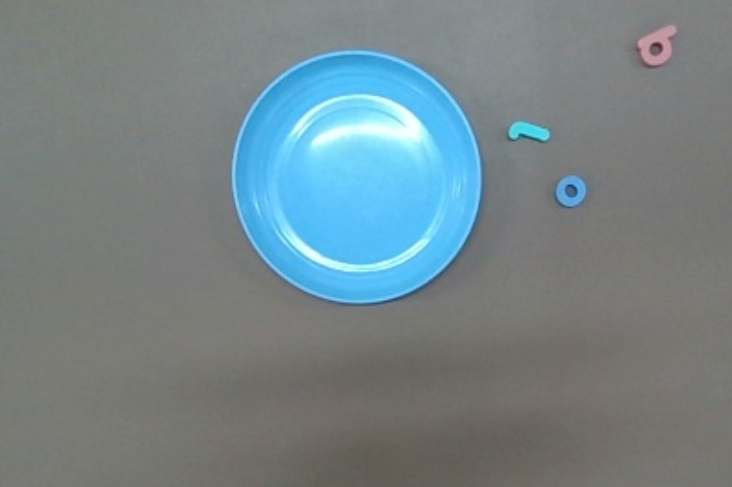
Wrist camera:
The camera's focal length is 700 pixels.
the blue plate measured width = 7.7 in
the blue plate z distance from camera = 22.5 in
